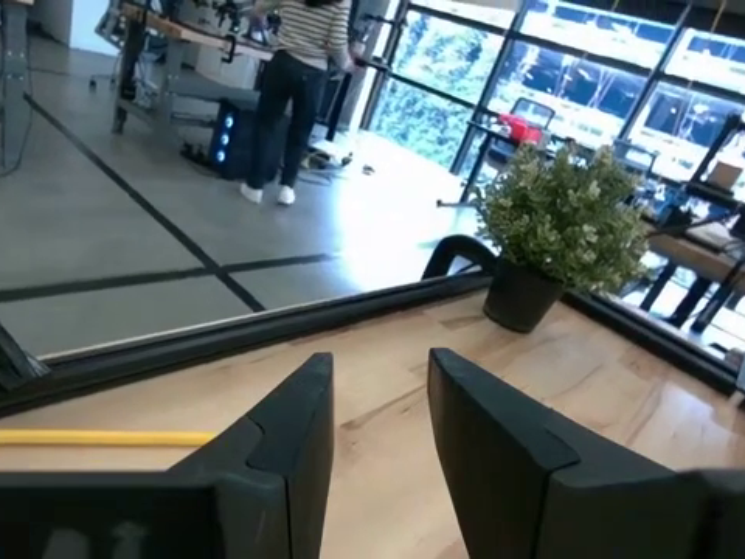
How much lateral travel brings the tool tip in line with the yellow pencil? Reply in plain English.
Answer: 6.7 in left.
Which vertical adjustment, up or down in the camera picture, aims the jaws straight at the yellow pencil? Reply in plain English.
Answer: Down, as the camera sees it.
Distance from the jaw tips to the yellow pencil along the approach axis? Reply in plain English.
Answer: 4.8 in.
